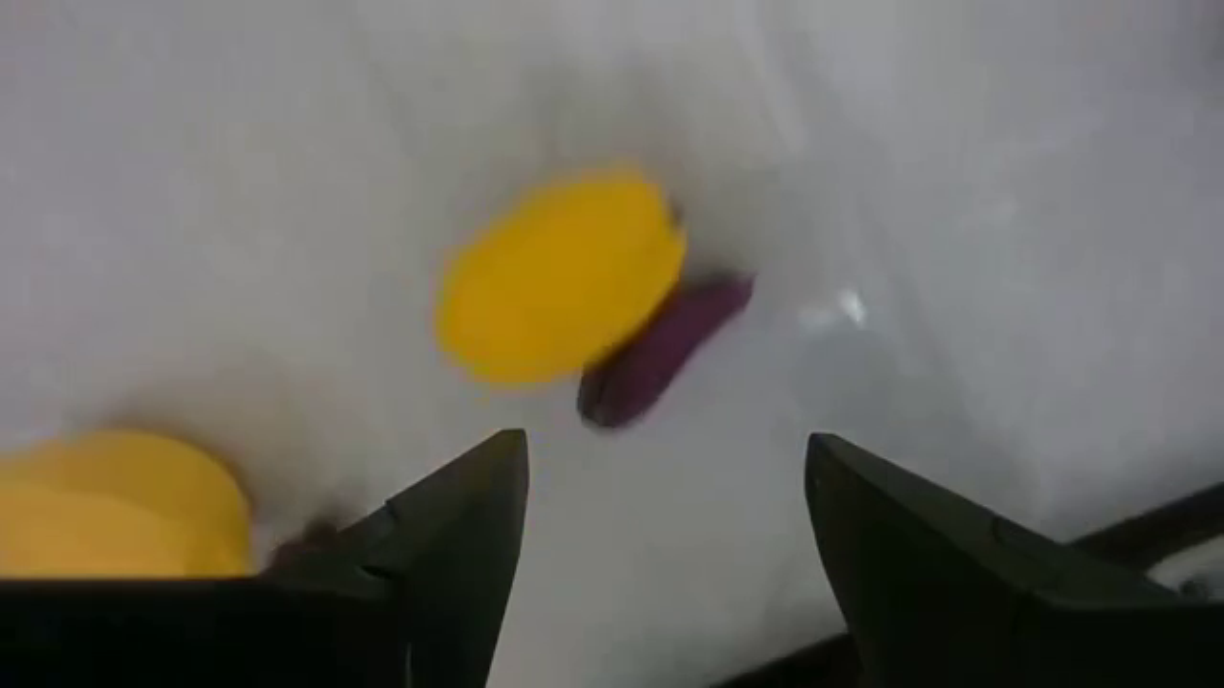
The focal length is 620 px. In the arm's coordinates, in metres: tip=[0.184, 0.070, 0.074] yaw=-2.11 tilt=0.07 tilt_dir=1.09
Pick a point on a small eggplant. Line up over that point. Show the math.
Small eggplant: at (662, 348)
Where the gripper would land: (670, 339)
Error right in the image ~ -0.001 m
Error up in the image ~ -0.002 m
Image right, in the arm's axes = (cos(yaw), sin(yaw)) = (cos(-2.11), sin(-2.11)) = (-0.513, -0.858)
Image up, in the arm's axes = (-sin(yaw), cos(yaw)) = (0.858, -0.513)
Move = error right * image right + error up * image up = -0.001 * (-0.513, -0.858) + (-0.002) * (0.858, -0.513) = (-0.001, 0.002) m
Goal = tip + move = (0.184, 0.070) + (-0.001, 0.002) = (0.183, 0.072) m
Distance to move = sqrt((-0.001)**2 + 0.002**2) = 0.002 m
Lined up before moving (within 0.02 m)? 0.002 < 0.02, so yes
